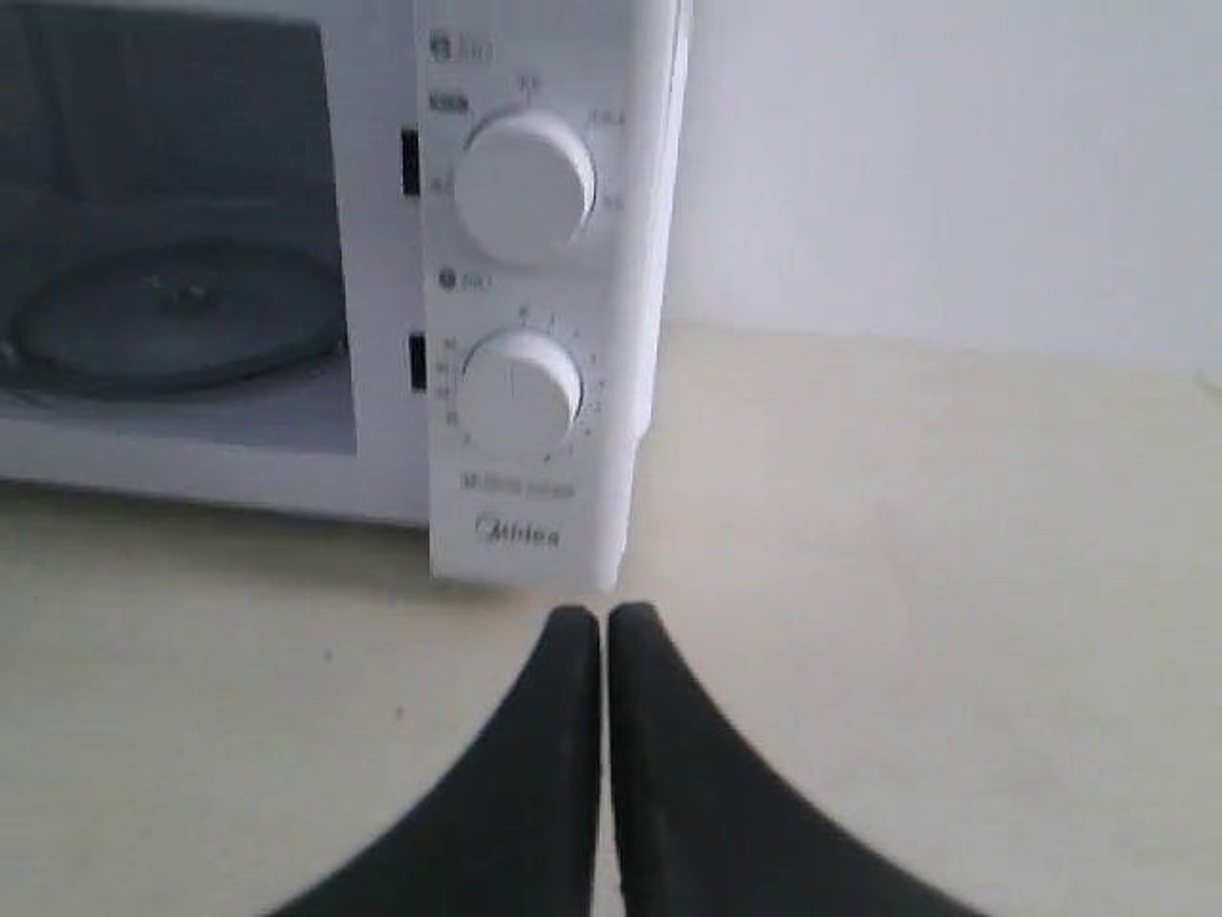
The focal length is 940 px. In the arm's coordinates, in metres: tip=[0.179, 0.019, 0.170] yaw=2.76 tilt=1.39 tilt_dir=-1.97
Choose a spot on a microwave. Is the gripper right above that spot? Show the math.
Microwave: pixel (371, 249)
Going straight down, the gripper lands: below the picture
Offset right in the picture ~ -0.084 m
Offset up in the picture ~ 0.250 m
Picture right, in the arm's axes = (cos(yaw), sin(yaw)) = (cos(2.76), sin(2.76)) = (-0.928, 0.372)
Picture up, in the arm's axes = (-sin(yaw), cos(yaw)) = (-0.372, -0.928)
Move = offset right * picture right + offset up * picture up = -0.084 * (-0.928, 0.372) + 0.250 * (-0.372, -0.928) = (-0.015, -0.263) m
Target = tip + move = (0.179, 0.019) + (-0.015, -0.263) = (0.164, -0.244) m
Distance to move = sqrt((-0.015)**2 + (-0.263)**2) = 0.263 m
Lined up (within 0.02 m)? 0.263 >= 0.02, so no
